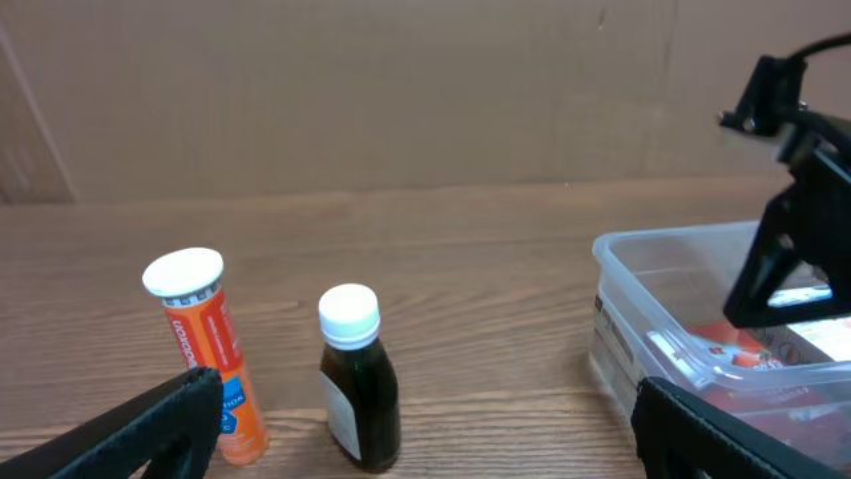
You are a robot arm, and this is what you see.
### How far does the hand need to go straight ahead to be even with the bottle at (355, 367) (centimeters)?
around 9.7 centimeters

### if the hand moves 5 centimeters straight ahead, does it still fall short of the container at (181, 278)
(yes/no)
yes

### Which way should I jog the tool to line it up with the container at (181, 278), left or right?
left

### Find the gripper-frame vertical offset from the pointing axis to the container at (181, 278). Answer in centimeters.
down by 2.9 centimeters

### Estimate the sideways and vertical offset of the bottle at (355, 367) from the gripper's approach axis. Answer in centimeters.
left by 3.6 centimeters / down by 8.2 centimeters

